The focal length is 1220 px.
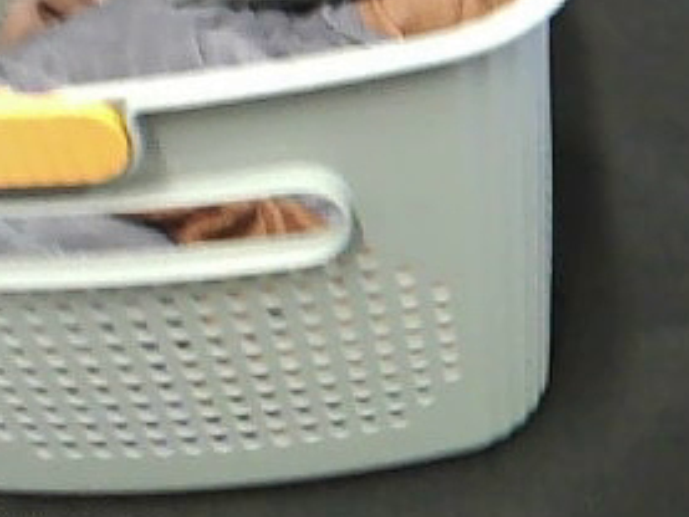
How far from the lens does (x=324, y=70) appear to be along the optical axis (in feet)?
1.04

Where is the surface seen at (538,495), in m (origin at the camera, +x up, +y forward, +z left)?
(-0.086, 0.434, -0.069)

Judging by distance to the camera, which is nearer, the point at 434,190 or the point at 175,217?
the point at 434,190

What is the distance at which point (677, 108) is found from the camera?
57.9 centimetres

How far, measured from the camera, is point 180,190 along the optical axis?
13.43 inches

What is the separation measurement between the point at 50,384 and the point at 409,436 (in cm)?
12.0

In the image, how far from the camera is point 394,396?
418 millimetres

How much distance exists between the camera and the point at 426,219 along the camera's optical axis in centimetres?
35.9

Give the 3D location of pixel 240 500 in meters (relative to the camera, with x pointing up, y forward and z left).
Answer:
(-0.089, 0.455, 0.038)

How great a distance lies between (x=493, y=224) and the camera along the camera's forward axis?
369mm

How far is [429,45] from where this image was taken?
0.32 metres

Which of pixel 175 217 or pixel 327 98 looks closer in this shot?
pixel 327 98

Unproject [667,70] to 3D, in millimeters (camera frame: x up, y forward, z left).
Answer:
(94, 601, -160)

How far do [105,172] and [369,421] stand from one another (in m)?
0.14

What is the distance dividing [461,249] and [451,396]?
0.07 m

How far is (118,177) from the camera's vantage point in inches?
13.25

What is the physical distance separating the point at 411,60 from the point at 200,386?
0.14 m

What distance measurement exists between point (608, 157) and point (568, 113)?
0.04m

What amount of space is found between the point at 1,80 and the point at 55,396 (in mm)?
181

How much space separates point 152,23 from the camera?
572mm

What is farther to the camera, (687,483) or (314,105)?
(687,483)
